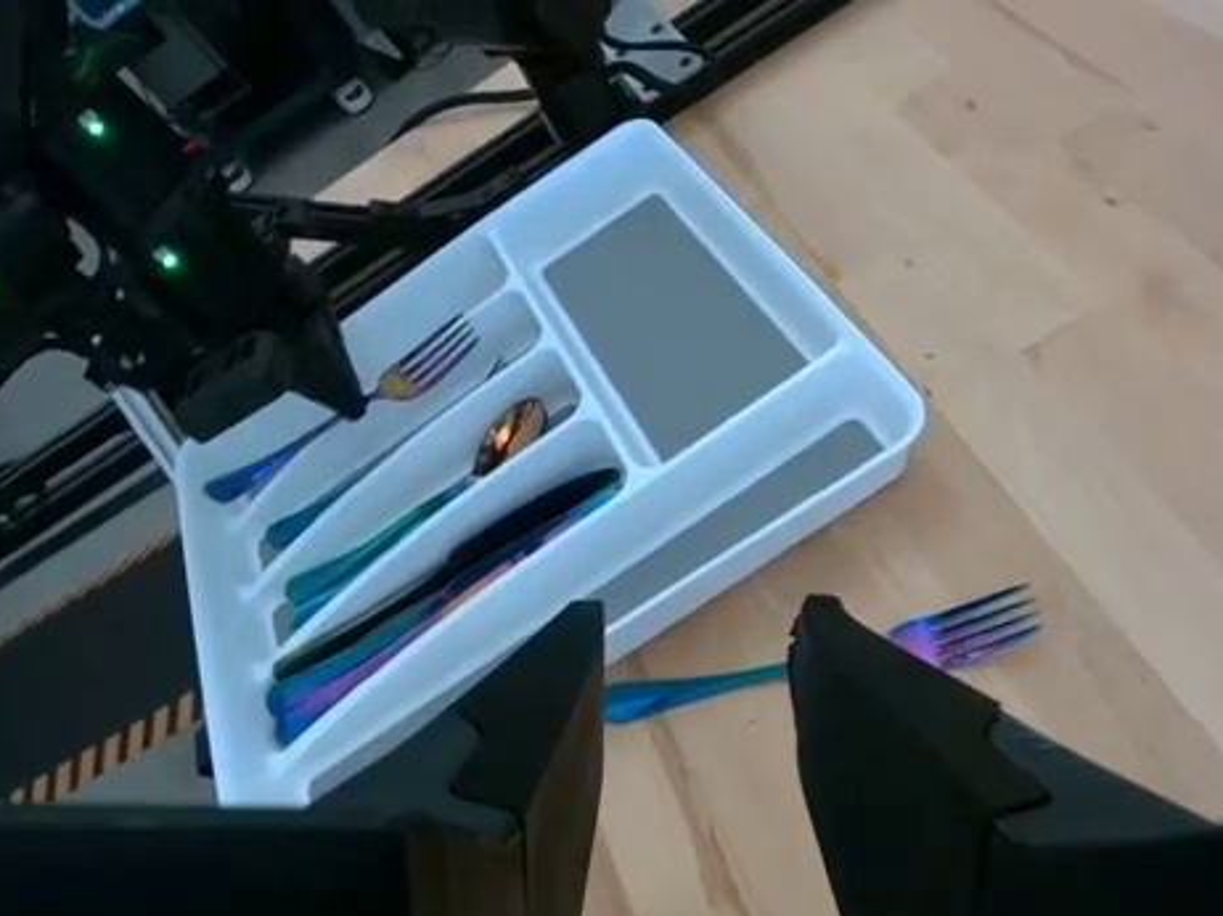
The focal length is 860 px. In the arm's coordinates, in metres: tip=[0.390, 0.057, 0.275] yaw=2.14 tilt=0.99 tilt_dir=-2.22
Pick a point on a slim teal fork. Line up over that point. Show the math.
Slim teal fork: at (440, 348)
Spot straight below the gripper: (983, 869)
Gap right in the image ≈ -0.246 m
Gap up in the image ≈ 0.304 m
Image right, in the arm's axes = (cos(yaw), sin(yaw)) = (cos(2.14), sin(2.14)) = (-0.539, 0.842)
Image up, in the arm's axes = (-sin(yaw), cos(yaw)) = (-0.842, -0.539)
Move = gap right × image right + gap up × image up = -0.246 × (-0.539, 0.842) + 0.304 × (-0.842, -0.539) = (-0.123, -0.371) m
Target = tip + move = (0.390, 0.057) + (-0.123, -0.371) = (0.267, -0.314) m
Distance to move = √((-0.123)² + (-0.371)²) = 0.391 m
Lined up before moving (within 0.02 m)? 0.391 ≥ 0.02, so no
